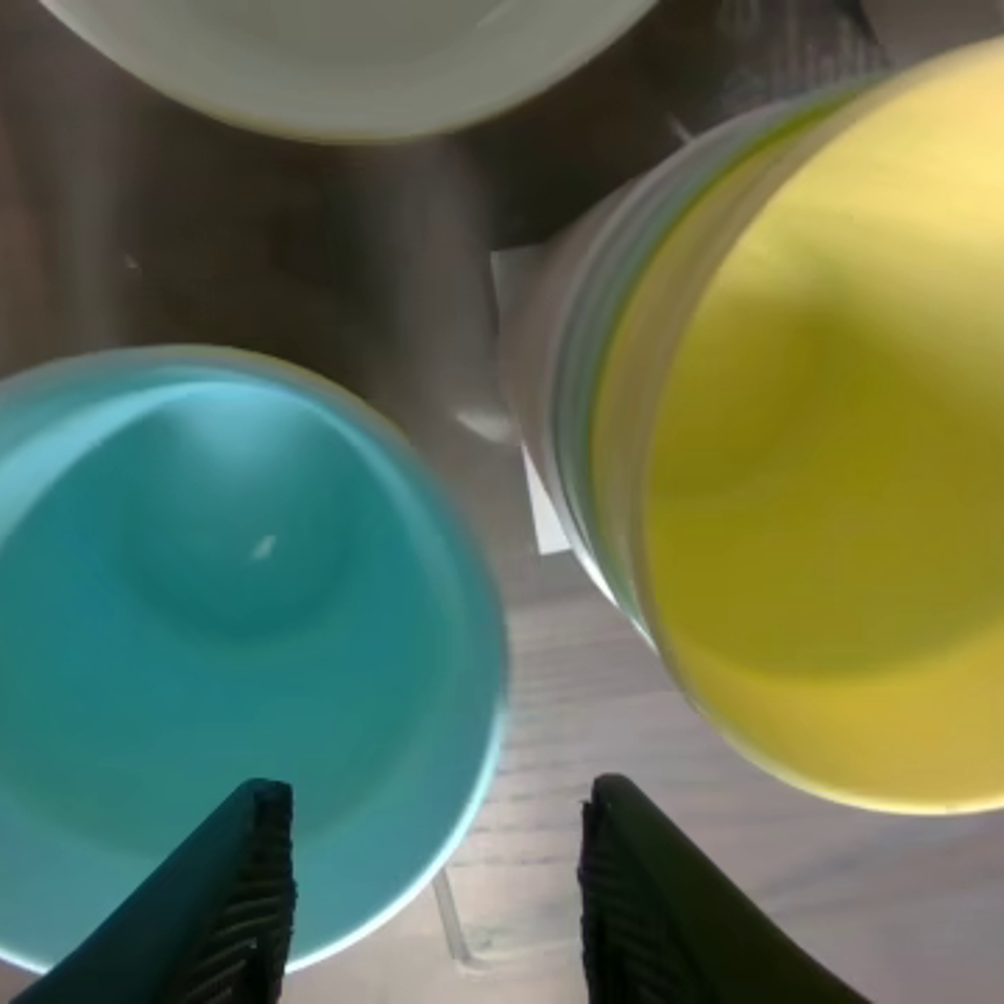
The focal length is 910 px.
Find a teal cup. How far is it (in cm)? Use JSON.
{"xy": [160, 603], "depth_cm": 19.7}
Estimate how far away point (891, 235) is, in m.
0.140
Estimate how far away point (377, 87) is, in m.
0.142
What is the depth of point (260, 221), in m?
0.197
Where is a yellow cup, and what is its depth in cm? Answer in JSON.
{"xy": [957, 531], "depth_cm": 13.0}
